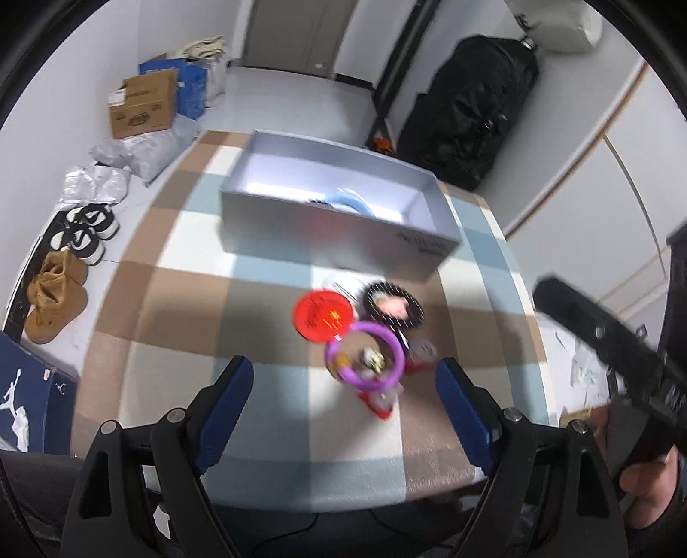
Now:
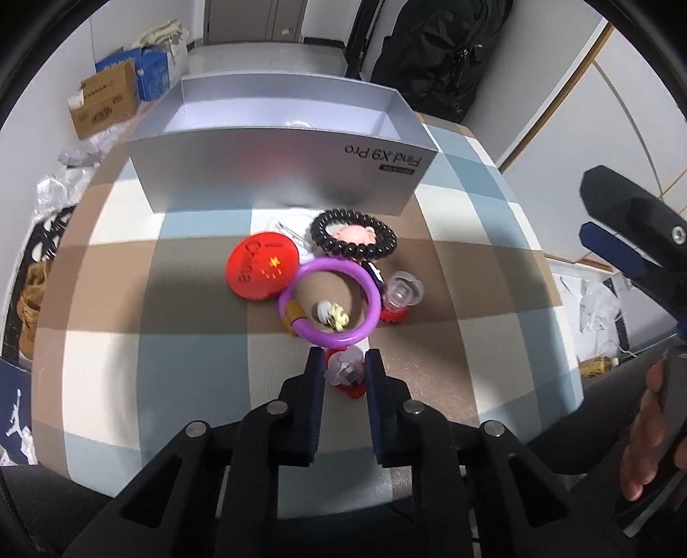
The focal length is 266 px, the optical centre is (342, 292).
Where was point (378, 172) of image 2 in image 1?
[416, 253]
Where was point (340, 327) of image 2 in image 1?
[378, 370]
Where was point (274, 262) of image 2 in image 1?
[334, 315]
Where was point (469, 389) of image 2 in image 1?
hidden
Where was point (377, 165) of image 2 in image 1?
[416, 248]
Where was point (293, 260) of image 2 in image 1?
[349, 316]
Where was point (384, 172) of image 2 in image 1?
[421, 253]
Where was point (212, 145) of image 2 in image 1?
[297, 214]
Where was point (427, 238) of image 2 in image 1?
[443, 305]
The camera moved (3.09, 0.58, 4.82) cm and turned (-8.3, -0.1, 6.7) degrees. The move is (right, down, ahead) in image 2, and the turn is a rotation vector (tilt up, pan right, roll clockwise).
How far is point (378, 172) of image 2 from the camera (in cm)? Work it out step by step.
Same point in image 1: (416, 253)
Lens distortion: too large to triangulate
Estimated depth ≈ 14.7 cm
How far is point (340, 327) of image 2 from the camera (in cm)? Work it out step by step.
Same point in image 1: (378, 370)
Lens distortion: small
Corrected for the turn = (378, 370) rotated by (8.3, 0.1, -6.7) degrees = (384, 325)
Shift in x = 384 - 340 = 44 px
Pixels from centre = 384 - 342 = 42 px
Depth = (focal length · move right - pixels from centre · move ahead) / shift = (266 · 3.09 - 42 · 4.82) / 44 = (821.94 - 202.44) / 44 = 619.5 / 44 = 14.1 cm
